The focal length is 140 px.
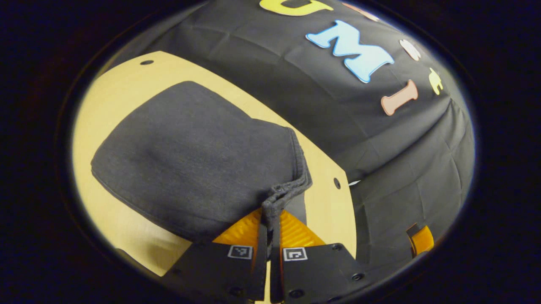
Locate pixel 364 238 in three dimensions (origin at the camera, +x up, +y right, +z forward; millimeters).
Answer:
(-464, 459, 417)

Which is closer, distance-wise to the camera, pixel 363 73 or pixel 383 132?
pixel 363 73

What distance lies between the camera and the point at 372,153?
61.1 centimetres

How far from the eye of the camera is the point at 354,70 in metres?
0.34

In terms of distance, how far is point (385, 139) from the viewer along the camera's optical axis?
0.54 metres

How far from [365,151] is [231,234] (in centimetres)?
79.2

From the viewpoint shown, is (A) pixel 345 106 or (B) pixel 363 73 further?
(A) pixel 345 106

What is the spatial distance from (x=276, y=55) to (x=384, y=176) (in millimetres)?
779

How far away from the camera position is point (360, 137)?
584 millimetres

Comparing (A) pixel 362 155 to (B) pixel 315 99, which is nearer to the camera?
(B) pixel 315 99

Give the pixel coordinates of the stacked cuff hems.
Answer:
(287, 190)

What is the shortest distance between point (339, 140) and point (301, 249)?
66.0cm

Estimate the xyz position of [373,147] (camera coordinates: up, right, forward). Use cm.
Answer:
(5.1, 57.2, 59.5)

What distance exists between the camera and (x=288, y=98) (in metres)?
0.47

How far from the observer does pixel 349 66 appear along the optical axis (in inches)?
12.95

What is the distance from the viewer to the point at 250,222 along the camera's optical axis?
0.332 feet

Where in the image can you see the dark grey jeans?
[190, 156]

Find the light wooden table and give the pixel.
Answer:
(127,85)

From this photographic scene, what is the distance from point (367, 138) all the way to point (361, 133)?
0.197 ft

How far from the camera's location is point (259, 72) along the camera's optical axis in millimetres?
400
